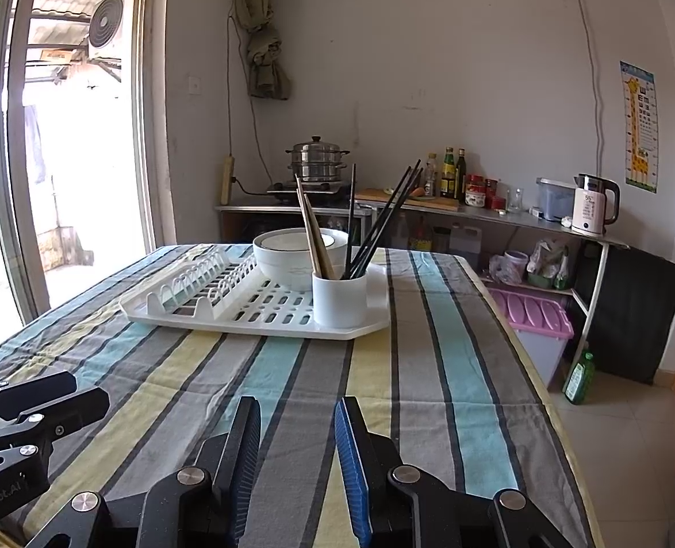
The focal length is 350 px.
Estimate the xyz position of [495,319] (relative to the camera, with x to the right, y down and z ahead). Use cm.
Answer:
(23.1, 6.0, 47.5)

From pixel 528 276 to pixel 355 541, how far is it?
1.648 metres

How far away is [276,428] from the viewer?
270 mm

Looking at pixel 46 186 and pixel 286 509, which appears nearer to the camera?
pixel 286 509

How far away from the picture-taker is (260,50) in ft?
5.221

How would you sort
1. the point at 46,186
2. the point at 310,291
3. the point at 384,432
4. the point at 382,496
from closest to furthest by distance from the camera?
1. the point at 382,496
2. the point at 384,432
3. the point at 310,291
4. the point at 46,186

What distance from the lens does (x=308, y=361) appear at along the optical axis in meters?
0.368

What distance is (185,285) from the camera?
0.538 m

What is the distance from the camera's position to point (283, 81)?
1.760 metres

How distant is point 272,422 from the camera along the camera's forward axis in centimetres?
27.6

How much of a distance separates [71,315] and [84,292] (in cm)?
11.7

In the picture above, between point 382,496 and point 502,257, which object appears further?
point 502,257

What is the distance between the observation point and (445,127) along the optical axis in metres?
1.620

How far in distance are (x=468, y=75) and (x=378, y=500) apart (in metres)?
1.908

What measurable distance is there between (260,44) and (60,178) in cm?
237.4

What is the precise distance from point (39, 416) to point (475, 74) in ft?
6.393

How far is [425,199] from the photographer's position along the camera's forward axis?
1.360 metres

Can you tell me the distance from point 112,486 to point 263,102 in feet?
6.645

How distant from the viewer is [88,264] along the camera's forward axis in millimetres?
2786

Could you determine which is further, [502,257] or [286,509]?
[502,257]

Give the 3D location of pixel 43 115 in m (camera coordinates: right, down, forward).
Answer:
(-2.362, -1.464, 1.986)

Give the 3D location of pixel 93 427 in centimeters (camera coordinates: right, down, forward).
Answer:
(-21.7, 13.3, 24.0)

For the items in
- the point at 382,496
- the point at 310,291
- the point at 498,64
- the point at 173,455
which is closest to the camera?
the point at 382,496
